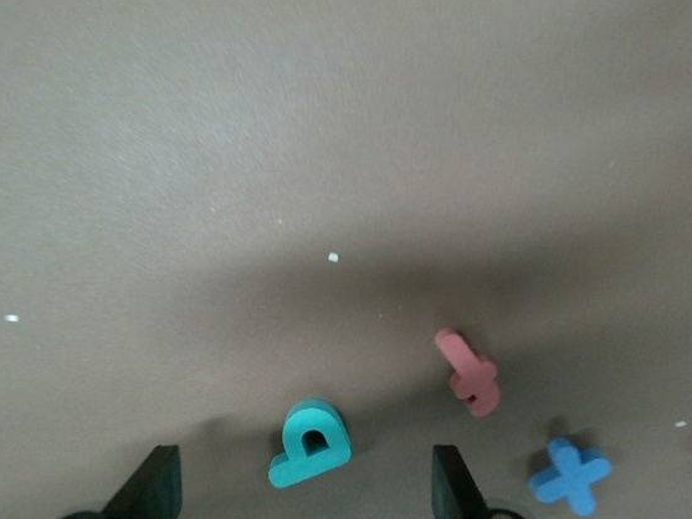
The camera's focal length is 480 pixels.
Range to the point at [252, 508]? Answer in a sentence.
The point at [252, 508] lies at roughly 17.9 centimeters from the camera.
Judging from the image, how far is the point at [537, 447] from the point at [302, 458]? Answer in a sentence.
Measured in 3D, the distance from the point at [537, 447] to the point at [302, 458] is 9.2 centimeters.
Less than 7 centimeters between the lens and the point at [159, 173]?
no
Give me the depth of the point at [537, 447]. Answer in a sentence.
Relative to the camera, the point at [537, 447] sits at a depth of 18.6 centimeters.
